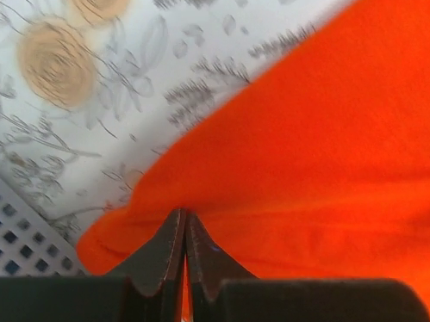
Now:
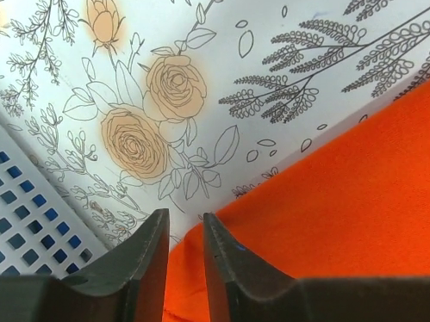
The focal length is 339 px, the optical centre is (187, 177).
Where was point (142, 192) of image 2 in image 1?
[69, 124]
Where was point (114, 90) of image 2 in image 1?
[31, 1]
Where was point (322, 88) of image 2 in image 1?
out of view
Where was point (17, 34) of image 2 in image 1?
out of view
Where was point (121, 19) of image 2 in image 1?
out of view
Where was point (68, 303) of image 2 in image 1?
on the gripper
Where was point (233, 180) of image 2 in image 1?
[165, 83]
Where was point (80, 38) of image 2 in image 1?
out of view
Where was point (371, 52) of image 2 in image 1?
out of view
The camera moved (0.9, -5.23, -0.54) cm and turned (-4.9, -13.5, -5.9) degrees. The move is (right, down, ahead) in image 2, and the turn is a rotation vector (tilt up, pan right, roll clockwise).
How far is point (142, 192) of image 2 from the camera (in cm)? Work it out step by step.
Match in image 1: (69, 124)
Lens distortion: small
Corrected for the turn = (69, 124) rotated by (4.9, 13.5, 5.9) degrees = (159, 90)
Shift in y = 90 - 192 = -102 px
Pixels from centre = 90 - 177 = -87 px
Depth = (focal length · move down - pixels from centre · move ahead) / shift = (339 · (-5.23) - (-87) · (-0.54)) / (-102) = (-1772.97 - 46.98) / (-102) = -1819.95 / (-102) = 17.8 cm
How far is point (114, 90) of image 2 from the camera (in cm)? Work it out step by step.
Match in image 1: (31, 1)
Lens distortion: small
Corrected for the turn = (31, 1) rotated by (4.9, 13.5, 5.9) degrees = (134, -34)
Shift in y = -34 - 90 = -124 px
Pixels from centre = -34 - 177 = -211 px
Depth = (focal length · move down - pixels from centre · move ahead) / shift = (339 · (-5.23) - (-211) · (-0.54)) / (-124) = (-1772.97 - 113.94) / (-124) = -1886.91 / (-124) = 15.2 cm
